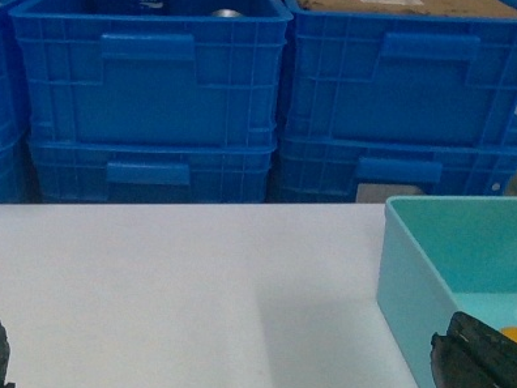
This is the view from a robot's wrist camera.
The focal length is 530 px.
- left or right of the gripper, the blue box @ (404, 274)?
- To reach the blue box @ (404, 274), the hand has to go right.
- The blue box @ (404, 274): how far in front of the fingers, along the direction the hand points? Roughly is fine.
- To be level with the blue box @ (404, 274), the gripper must still advance 0.25 m.
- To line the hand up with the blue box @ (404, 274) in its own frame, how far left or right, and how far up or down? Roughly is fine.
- To center the blue box @ (404, 274) on the tool axis, the gripper moves 0.17 m to the right and 0.19 m down.
